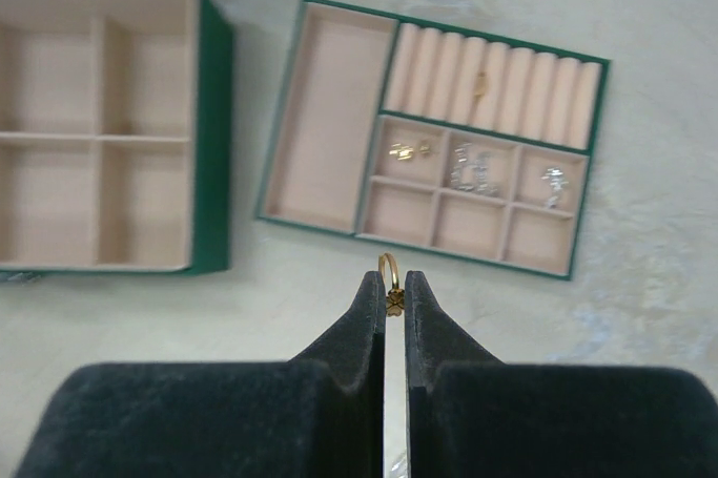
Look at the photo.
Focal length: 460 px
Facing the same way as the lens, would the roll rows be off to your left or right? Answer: right
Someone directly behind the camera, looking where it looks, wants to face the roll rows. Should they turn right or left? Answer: right
